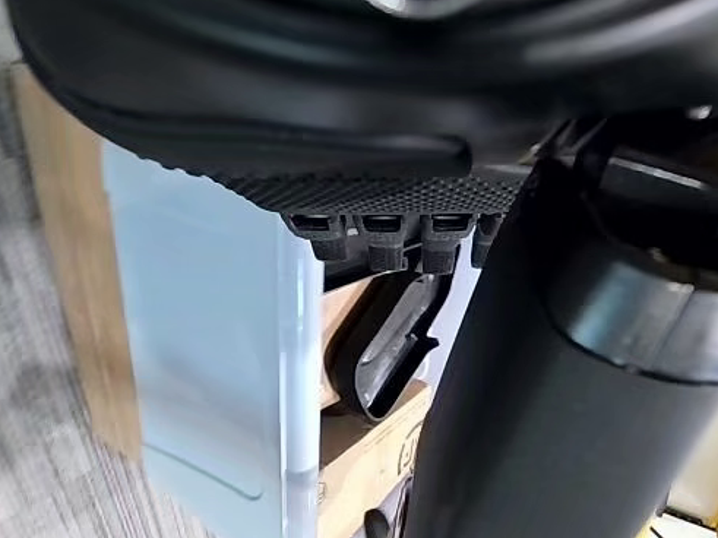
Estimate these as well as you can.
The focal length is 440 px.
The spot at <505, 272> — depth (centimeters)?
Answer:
6.1 cm
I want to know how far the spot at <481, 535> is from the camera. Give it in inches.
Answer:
2.9 in
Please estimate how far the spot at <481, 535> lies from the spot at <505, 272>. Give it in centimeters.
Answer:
4.8 cm
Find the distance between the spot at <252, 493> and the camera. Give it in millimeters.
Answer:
439 mm
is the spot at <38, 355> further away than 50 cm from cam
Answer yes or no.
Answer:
yes
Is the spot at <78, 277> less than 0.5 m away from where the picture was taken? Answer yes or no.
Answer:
no
